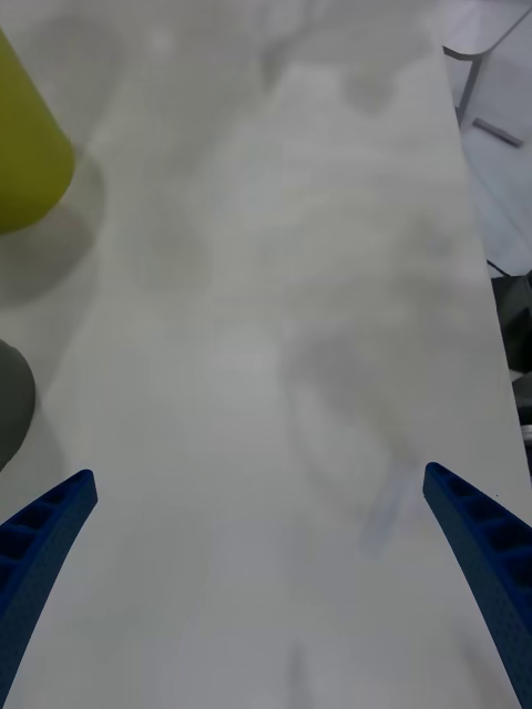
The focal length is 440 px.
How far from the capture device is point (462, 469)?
1.102ft

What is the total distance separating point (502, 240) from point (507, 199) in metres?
0.151

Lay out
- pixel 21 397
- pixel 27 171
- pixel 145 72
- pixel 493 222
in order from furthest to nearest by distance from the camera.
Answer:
1. pixel 493 222
2. pixel 145 72
3. pixel 27 171
4. pixel 21 397

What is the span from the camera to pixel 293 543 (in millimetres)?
337

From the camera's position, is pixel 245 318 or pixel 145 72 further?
pixel 145 72

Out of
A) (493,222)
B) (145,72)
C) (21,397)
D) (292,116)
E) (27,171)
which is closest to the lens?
(21,397)

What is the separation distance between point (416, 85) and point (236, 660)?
56.7 cm

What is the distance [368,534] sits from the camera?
0.331 metres

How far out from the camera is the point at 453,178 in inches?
16.56

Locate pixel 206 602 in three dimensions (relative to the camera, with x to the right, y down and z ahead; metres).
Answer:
(-0.045, 0.189, 0.333)

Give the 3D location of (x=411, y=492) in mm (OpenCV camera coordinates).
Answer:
(114, 105, 336)

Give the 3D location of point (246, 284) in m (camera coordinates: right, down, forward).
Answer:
(-0.017, -0.070, 0.418)

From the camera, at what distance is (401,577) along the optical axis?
1.044 feet

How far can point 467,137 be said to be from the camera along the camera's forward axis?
4.696 feet

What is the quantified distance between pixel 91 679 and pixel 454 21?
1.039 m

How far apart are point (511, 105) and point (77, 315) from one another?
1624mm

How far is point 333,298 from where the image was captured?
39.9cm

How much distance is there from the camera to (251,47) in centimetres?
52.2

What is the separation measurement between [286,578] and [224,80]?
532 mm

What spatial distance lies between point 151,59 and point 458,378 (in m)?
0.528

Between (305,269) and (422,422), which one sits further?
(305,269)

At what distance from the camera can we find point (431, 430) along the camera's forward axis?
13.72 inches

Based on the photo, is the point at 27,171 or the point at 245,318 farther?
the point at 27,171
